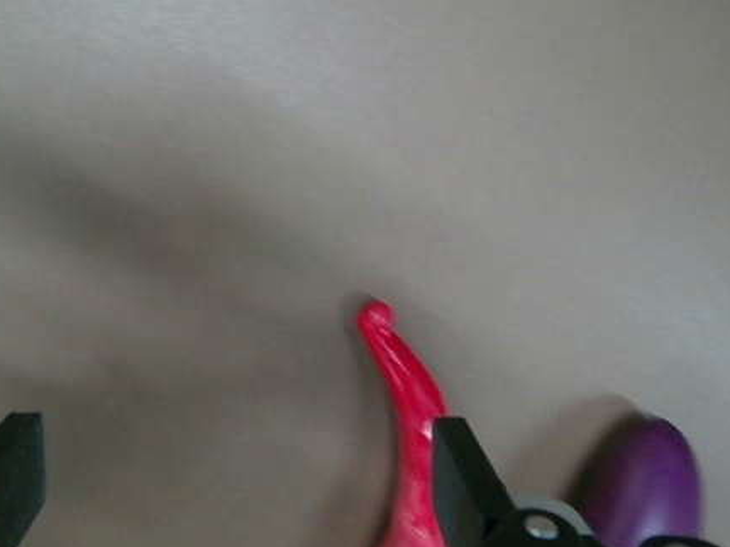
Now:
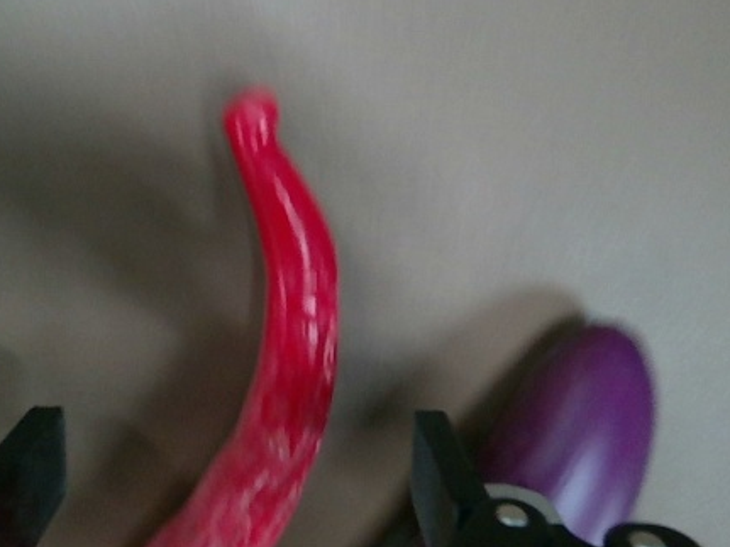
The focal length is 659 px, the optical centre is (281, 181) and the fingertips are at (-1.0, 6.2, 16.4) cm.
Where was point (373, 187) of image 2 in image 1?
[466, 352]
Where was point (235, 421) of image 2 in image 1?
[387, 525]
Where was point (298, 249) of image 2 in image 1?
[417, 399]
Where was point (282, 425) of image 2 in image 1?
[425, 518]
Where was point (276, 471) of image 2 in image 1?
out of view
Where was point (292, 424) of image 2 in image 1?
[431, 517]
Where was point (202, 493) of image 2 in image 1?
out of view
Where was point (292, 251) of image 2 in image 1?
[416, 404]
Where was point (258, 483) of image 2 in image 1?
out of view
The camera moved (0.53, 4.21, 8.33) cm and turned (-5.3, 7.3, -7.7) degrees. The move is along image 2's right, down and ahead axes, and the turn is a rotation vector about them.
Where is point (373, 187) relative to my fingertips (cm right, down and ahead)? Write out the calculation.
Same point in image 1: (466, 352)
Lens distortion: small
Without the rotation = (466, 352) rotated by (5.3, -7.3, 7.7) degrees = (356, 302)
Parallax in y = 302 - 187 = 115 px
Pixels from centre = 302 - 181 = 121 px
Depth = (focal length * move down - pixels from centre * move ahead) / parallax = (659 * 4.21 - 121 * 8.33) / 115 = (2774.39 - 1007.93) / 115 = 1766.46 / 115 = 15.4 cm
Right of the camera = (x - centre x) * depth / focal length = (373 - 281) * 15.4 / 659 = 2.1 cm
Down from the camera = (y - centre y) * depth / focal length = (187 - 181) * 15.4 / 659 = 0.1 cm
From the fingertips = (right, down, depth) - fingertips = (2.1, 0.1, 15.4) - (-1.0, 6.2, 16.4) = (3.1, -6.1, -1.0) cm
If I closed now, would that point be between the fingertips? no
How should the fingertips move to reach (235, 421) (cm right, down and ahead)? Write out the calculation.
Same point in image 1: (387, 525)
Lens distortion: small, but the point shifts too little to triangulate reliably
Estimated depth ≈ 16.7 cm
Right of the camera = (x - centre x) * depth / focal length = (235 - 281) * 16.7 / 659 = -1.2 cm
Down from the camera = (y - centre y) * depth / focal length = (421 - 181) * 16.7 / 659 = 6.1 cm
From the fingertips = (right, down, depth) - fingertips = (-1.2, 6.1, 16.7) - (-1.0, 6.2, 16.4) = (-0.2, -0.1, 0.3) cm
If I closed now, would that point be between the fingertips? yes
